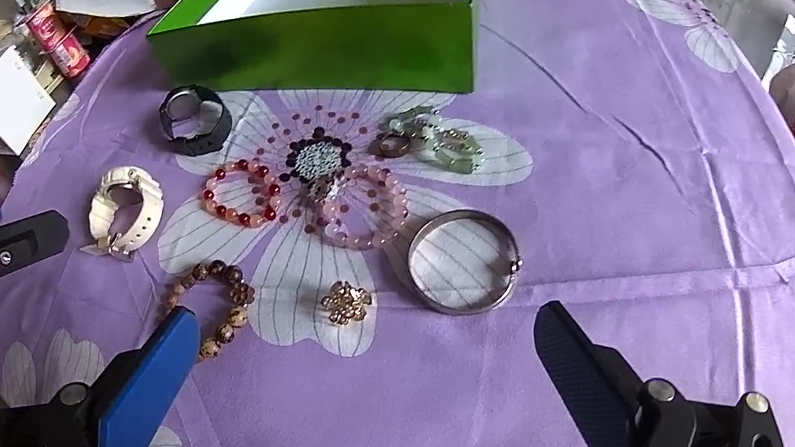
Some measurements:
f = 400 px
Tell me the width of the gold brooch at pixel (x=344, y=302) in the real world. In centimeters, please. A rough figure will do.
2 centimeters
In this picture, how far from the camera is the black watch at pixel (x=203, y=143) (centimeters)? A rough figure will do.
28 centimeters
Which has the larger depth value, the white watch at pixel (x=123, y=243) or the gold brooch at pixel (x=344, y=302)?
the white watch
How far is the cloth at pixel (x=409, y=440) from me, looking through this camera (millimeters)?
159 millimeters
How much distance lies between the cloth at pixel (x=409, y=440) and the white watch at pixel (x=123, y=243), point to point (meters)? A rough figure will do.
0.22 meters
